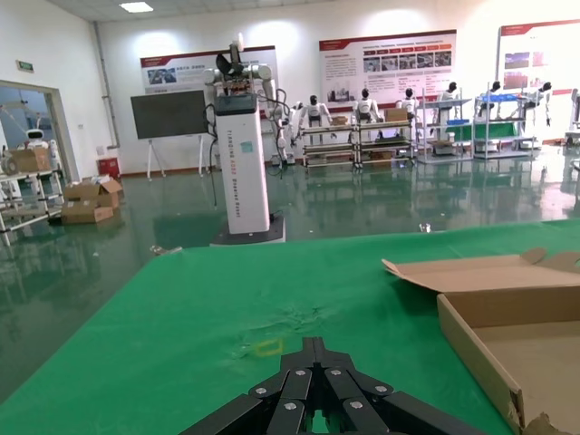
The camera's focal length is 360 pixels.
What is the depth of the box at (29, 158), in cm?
471.3
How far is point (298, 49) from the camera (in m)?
6.472
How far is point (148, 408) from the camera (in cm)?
41.3
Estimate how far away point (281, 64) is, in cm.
651.6
